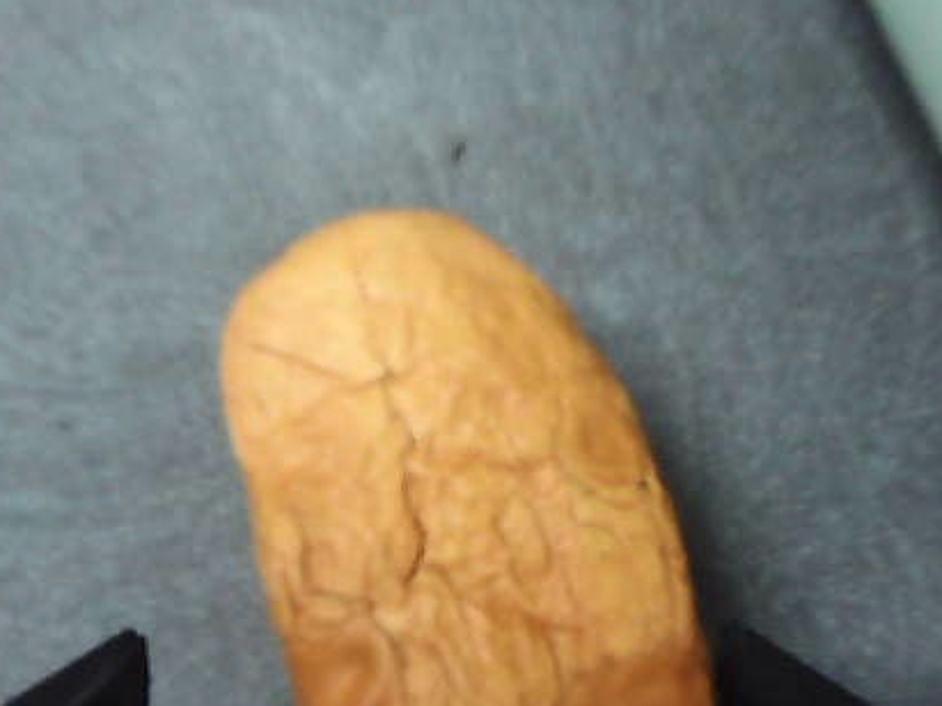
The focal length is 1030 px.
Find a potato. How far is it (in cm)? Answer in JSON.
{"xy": [471, 548], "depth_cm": 11.6}
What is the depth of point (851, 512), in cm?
16.3
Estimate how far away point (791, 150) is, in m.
0.183
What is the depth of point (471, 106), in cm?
18.7
